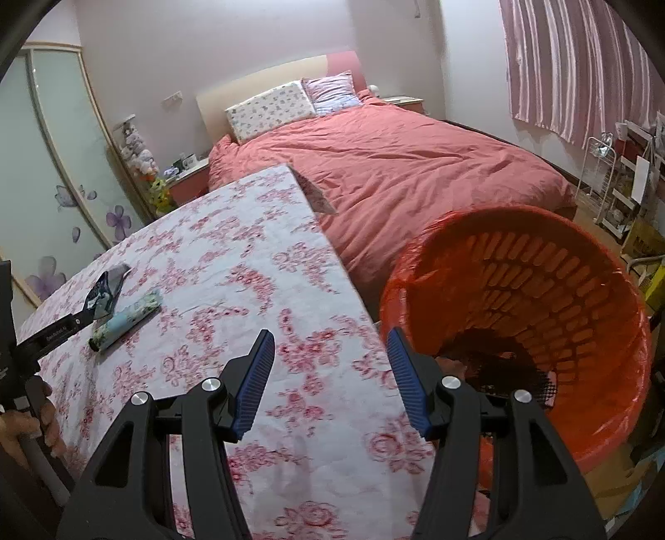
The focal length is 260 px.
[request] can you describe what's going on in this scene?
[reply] it's a bedroom seen from a gripper, with a flat surface covered in floral fabric in front and a couple of small items lying on it. a round orange-red basket sits on the right, and there's a made-up bed behind. a wardrobe with frosted doors is on the left and striped curtains hang at the upper right.
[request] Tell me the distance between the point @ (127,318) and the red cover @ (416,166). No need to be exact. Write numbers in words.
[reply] thirty-eight inches
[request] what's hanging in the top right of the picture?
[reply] it's a pink striped curtain.
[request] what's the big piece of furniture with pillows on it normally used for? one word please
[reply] sleeping
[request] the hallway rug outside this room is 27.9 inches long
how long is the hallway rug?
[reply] 27.9 inches
